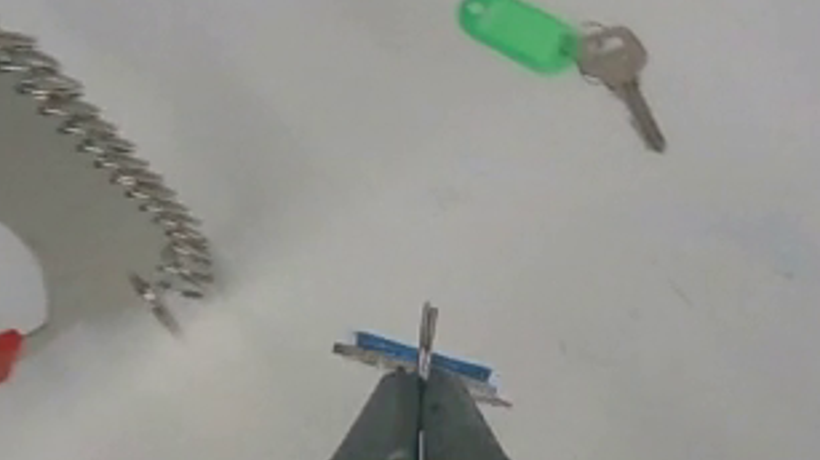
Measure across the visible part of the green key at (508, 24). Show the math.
Real span ≈ 4.8 cm
Endpoints: (465, 1), (575, 61)
Span in the image = √((575 - 465)² + (61 - 1)²) = 125 px
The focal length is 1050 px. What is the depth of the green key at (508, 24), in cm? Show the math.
Distance from the camera = focal length × real span / span in the image = 1050 × 4.8 / 125 = 40.3 cm
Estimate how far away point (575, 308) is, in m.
0.340
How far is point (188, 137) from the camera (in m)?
0.371
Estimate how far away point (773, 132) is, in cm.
36.2
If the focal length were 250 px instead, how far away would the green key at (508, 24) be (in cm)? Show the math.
Distance from the camera = focal length × real span / span in the image = 250 × 4.8 / 125 = 9.6 cm
